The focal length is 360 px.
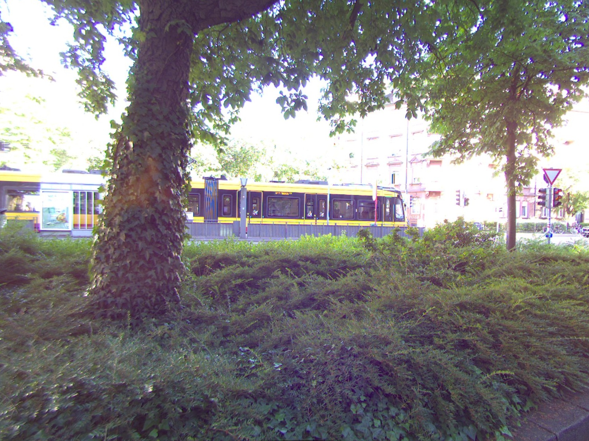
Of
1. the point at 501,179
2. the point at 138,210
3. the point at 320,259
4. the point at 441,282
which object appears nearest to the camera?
the point at 138,210

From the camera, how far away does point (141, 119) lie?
3362 millimetres

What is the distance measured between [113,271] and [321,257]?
128 inches

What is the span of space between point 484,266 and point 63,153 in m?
42.0

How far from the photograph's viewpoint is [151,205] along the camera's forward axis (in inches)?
134

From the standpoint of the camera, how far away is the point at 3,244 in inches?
196

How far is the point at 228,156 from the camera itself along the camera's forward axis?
36775 millimetres

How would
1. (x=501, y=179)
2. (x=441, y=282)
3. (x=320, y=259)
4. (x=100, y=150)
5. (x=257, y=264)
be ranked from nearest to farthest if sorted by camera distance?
(x=100, y=150), (x=441, y=282), (x=257, y=264), (x=320, y=259), (x=501, y=179)

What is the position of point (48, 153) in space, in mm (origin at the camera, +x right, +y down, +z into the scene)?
(-23168, -6023, 34805)

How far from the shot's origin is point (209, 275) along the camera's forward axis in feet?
15.6

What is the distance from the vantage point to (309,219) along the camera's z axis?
74.0 feet

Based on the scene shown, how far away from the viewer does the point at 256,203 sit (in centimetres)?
2434

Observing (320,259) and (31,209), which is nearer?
(320,259)

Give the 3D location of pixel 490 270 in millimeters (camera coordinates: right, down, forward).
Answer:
(2933, 716, 5336)

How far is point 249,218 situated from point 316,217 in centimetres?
417

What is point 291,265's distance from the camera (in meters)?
5.43

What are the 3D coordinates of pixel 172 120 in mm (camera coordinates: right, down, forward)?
(-1179, -932, 3551)

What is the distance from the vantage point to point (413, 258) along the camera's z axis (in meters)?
5.90

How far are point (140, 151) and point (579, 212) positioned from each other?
60508mm

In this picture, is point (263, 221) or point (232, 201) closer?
point (263, 221)

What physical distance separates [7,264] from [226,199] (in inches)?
738

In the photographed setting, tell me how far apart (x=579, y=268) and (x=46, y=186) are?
815 inches
